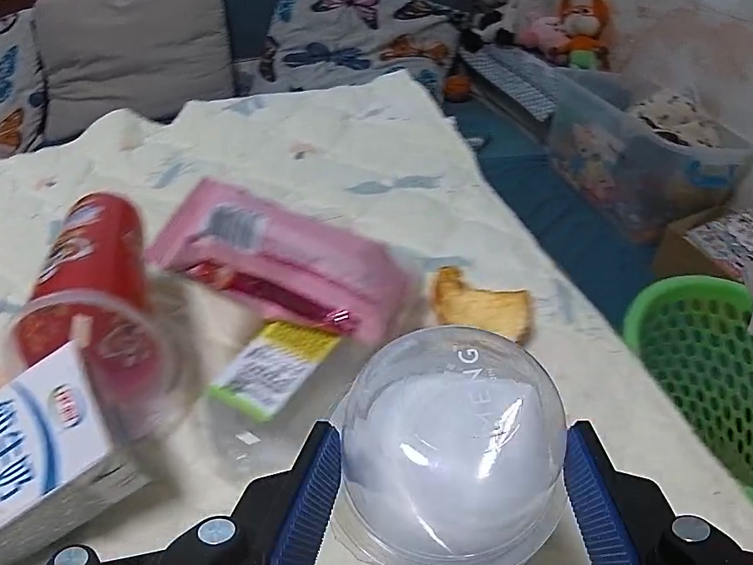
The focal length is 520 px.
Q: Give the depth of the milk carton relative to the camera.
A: about 6.0 inches
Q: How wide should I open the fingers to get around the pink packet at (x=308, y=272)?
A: about 2.0 inches
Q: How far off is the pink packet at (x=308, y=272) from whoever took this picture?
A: about 8.9 inches
